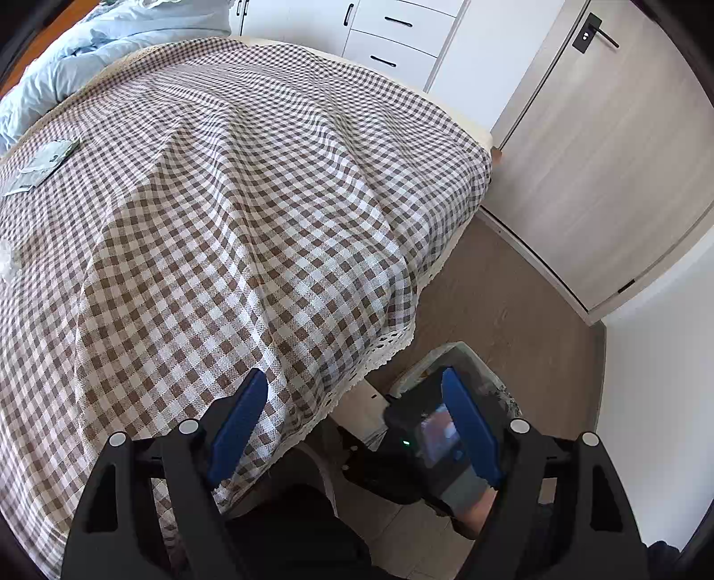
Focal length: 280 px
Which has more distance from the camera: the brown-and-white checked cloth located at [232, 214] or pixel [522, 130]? Pixel [522, 130] is further.
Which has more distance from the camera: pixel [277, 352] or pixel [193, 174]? Pixel [193, 174] is further.
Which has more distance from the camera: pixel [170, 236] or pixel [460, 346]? Pixel [460, 346] is further.
